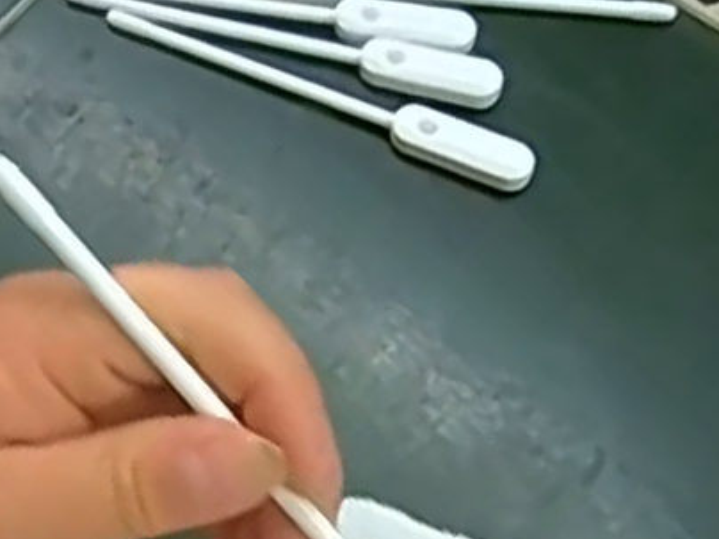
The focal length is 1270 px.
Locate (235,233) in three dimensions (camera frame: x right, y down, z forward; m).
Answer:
(-0.038, -0.011, 0.385)

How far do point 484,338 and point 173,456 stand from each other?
168 millimetres

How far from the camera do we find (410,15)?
413 mm

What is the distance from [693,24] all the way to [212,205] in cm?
16.9

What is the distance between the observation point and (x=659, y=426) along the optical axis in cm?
37.2

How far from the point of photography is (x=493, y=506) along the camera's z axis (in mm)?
360

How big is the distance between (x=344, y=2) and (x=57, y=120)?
0.10 metres

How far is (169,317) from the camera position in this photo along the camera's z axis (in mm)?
230

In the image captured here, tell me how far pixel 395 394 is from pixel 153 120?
11.6cm

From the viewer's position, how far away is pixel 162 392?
0.794ft

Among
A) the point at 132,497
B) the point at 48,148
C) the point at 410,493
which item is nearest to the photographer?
the point at 132,497

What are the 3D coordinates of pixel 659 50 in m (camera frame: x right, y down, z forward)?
(0.097, -0.071, 0.425)

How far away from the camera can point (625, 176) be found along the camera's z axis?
406 millimetres

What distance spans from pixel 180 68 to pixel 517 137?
0.355 ft

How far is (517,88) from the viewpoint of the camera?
0.41 m

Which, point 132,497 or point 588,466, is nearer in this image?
point 132,497

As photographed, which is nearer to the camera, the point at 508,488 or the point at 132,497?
the point at 132,497

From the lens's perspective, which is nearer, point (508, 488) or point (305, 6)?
point (508, 488)

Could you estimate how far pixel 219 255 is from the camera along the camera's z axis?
38.3cm

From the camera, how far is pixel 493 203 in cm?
39.8

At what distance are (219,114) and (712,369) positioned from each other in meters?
0.17

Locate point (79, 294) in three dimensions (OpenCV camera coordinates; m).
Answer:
(-0.052, 0.005, 0.233)

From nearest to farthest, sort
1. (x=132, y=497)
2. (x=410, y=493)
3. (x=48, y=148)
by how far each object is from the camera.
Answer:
(x=132, y=497), (x=410, y=493), (x=48, y=148)
